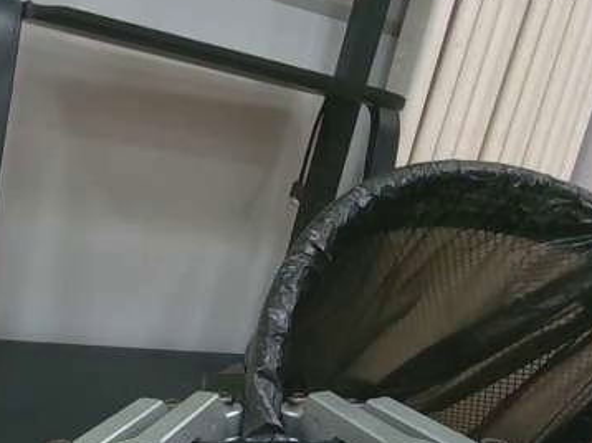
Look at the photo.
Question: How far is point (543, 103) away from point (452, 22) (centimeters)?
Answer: 22.6

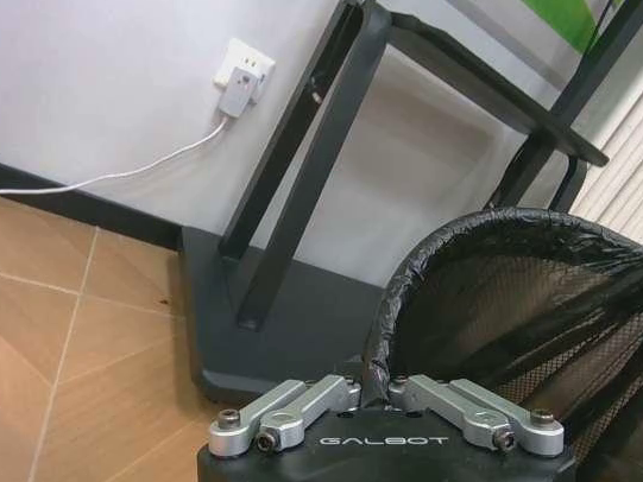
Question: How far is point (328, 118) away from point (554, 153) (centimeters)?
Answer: 69.7

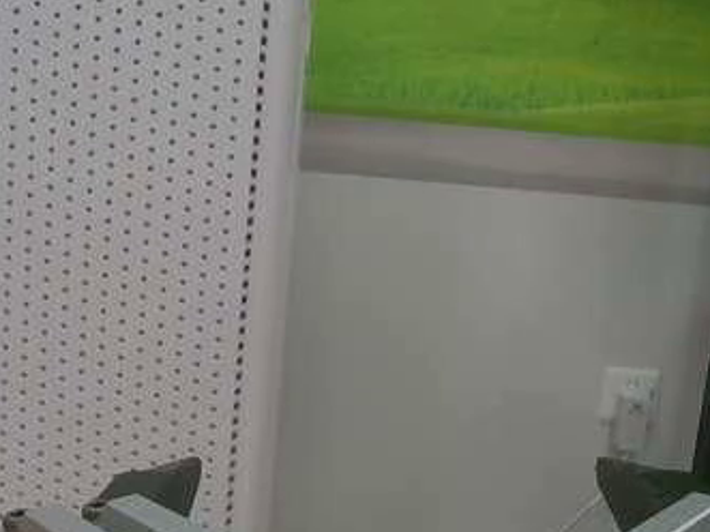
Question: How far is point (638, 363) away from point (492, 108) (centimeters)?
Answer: 45.0

